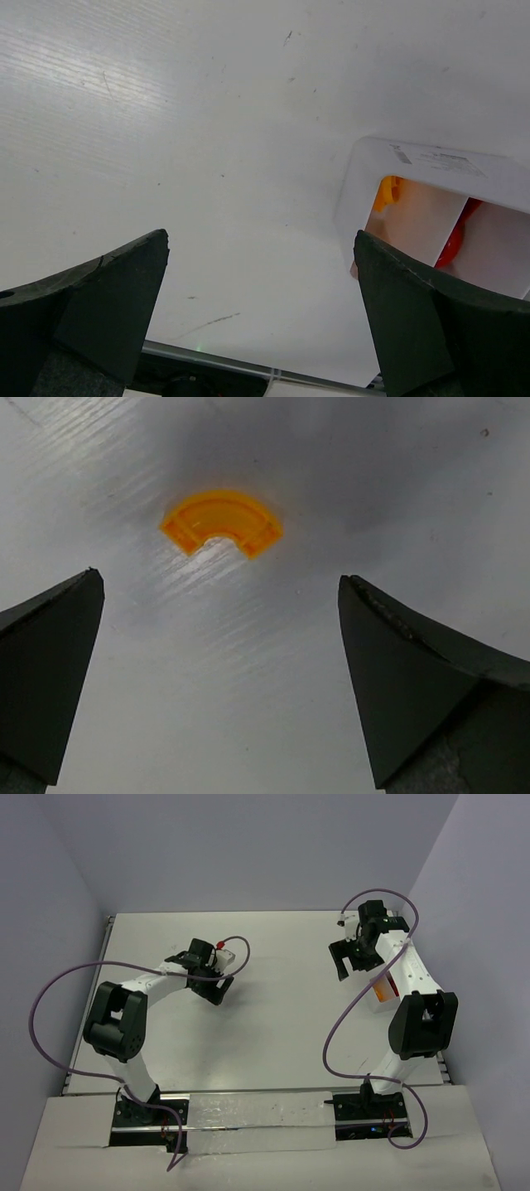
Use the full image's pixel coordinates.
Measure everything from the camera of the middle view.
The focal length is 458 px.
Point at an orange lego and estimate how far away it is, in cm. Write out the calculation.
Location: (220, 521)
Endpoints: (164, 519), (282, 526)
Span in the image = √((282 - 164)² + (526 - 519)²) = 118 px
Real span ≈ 4.3 cm
Depth = focal length · real span / span in the image = 458 · 4.3 / 118 = 16.7 cm
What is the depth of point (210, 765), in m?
0.223
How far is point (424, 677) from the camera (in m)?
0.084
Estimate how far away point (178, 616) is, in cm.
18.8
